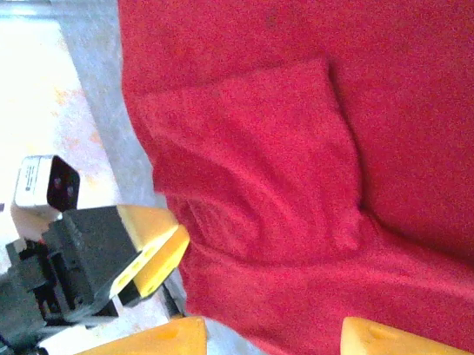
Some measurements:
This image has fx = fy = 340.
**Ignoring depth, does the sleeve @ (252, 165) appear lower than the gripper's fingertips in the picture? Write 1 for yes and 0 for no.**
0.

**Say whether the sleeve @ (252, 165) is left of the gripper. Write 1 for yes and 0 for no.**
1

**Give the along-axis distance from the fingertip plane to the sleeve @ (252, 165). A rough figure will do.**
Close to 15 cm.

